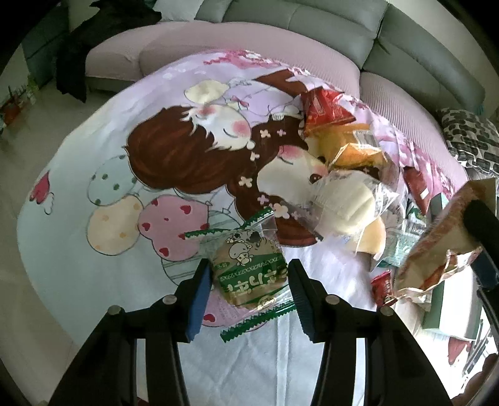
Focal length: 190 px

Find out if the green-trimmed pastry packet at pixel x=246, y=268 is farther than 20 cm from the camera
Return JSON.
{"answer": false}
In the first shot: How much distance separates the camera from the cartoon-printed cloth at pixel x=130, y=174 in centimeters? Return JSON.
{"answer_cm": 16.1}
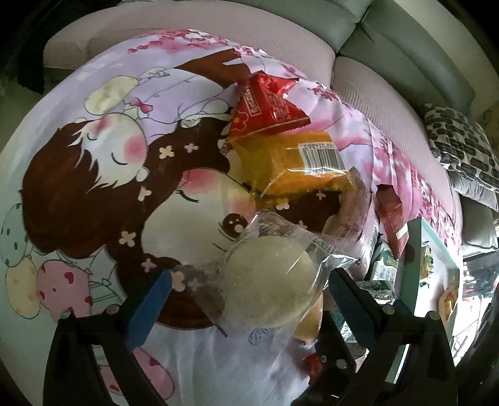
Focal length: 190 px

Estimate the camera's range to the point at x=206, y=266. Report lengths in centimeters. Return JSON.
{"answer_cm": 12.6}
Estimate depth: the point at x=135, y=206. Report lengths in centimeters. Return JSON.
{"answer_cm": 12.2}
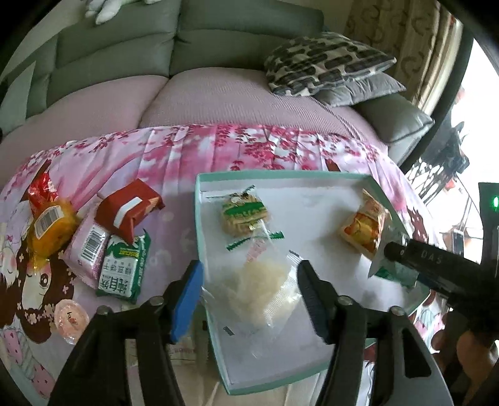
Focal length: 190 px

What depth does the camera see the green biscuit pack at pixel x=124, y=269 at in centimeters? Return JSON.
{"answer_cm": 14.5}
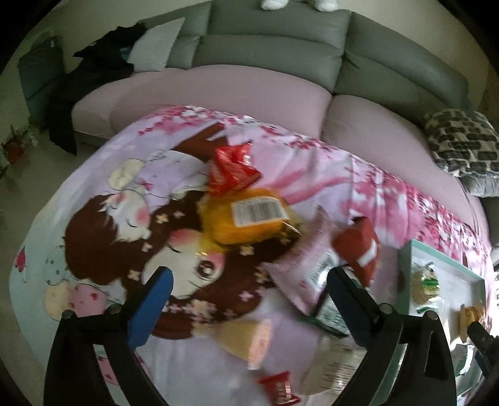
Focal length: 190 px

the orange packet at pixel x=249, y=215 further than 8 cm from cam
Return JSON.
{"answer": true}
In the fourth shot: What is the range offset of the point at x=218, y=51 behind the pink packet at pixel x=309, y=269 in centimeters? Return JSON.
{"answer_cm": 54.8}
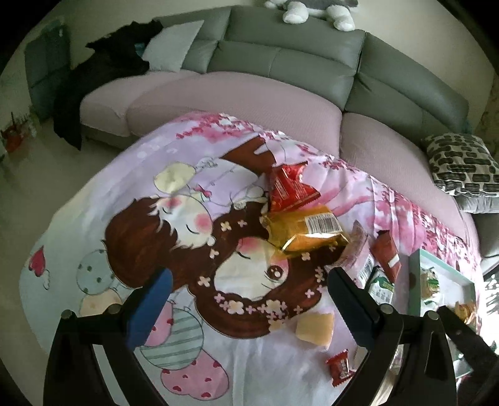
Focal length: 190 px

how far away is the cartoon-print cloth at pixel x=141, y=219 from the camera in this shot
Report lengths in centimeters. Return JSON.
{"answer_cm": 22.0}
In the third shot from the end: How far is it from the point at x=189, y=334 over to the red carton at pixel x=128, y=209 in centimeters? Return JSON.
{"answer_cm": 12.8}
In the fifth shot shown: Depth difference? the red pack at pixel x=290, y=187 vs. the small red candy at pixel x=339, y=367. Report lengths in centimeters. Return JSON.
{"answer_cm": 10.1}
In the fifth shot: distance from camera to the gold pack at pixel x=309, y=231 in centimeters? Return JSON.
{"answer_cm": 20.0}
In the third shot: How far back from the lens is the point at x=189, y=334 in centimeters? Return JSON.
{"answer_cm": 13.2}
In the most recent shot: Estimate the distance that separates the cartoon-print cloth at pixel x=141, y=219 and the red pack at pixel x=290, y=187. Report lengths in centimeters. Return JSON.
{"answer_cm": 19.7}
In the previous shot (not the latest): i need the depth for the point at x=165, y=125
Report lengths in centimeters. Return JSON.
{"answer_cm": 32.5}
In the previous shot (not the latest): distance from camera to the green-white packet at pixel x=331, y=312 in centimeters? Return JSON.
{"answer_cm": 14.3}
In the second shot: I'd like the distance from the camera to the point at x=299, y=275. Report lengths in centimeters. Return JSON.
{"answer_cm": 9.5}
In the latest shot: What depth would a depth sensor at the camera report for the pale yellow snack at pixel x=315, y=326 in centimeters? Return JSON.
{"answer_cm": 15.6}
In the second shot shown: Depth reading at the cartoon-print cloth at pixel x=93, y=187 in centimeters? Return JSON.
{"answer_cm": 11.2}
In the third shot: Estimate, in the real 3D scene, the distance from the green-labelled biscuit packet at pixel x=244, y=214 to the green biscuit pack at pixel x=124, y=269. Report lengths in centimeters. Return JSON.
{"answer_cm": 13.3}
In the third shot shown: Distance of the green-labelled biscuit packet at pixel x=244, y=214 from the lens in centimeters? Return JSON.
{"answer_cm": 20.0}
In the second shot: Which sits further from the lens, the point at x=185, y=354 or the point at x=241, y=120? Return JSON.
{"answer": "point at x=241, y=120"}
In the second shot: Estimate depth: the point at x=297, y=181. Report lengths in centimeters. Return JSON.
{"answer_cm": 13.3}
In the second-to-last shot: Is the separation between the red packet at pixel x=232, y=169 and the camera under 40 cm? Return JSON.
{"answer": true}
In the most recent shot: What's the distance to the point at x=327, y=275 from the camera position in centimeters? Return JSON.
{"answer_cm": 21.5}
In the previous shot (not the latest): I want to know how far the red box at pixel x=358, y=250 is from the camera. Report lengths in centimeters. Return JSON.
{"answer_cm": 15.7}
